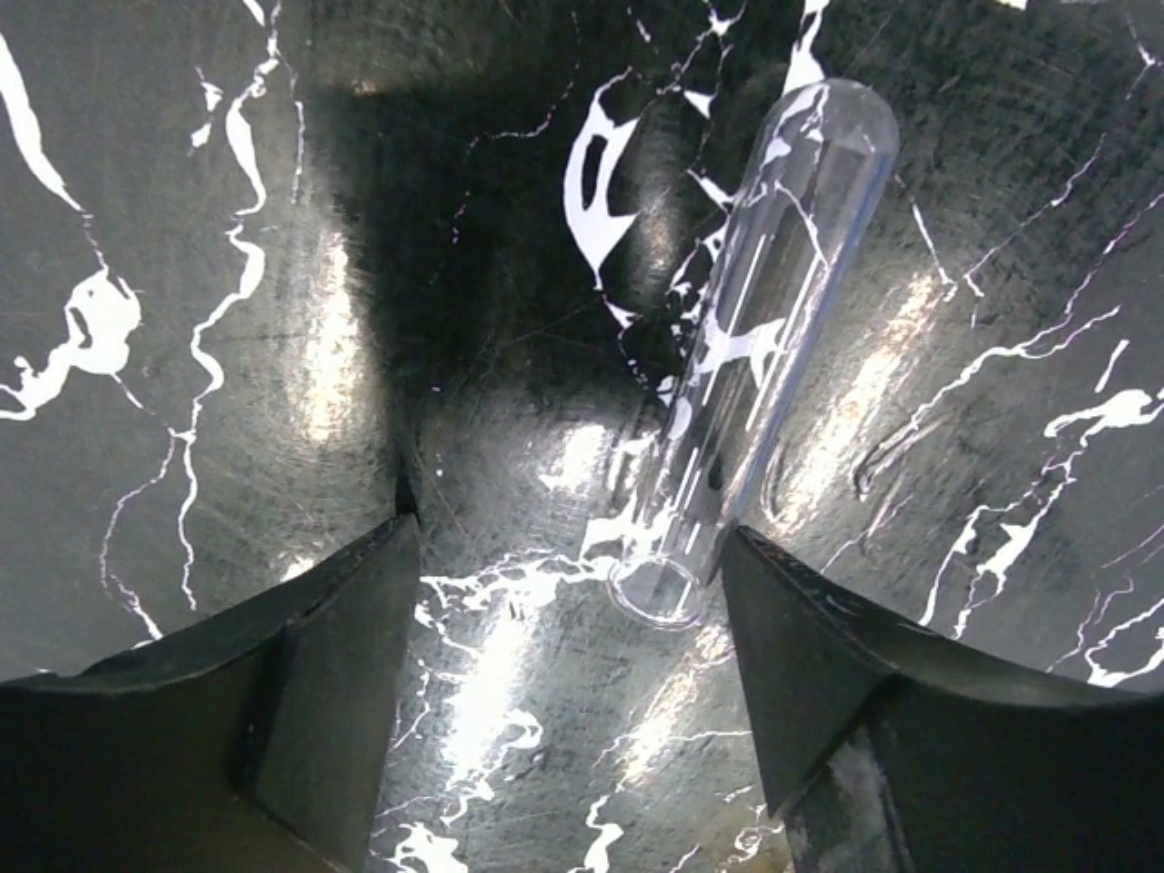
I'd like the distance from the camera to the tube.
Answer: 0.110 metres
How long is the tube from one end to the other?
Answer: 0.118 metres
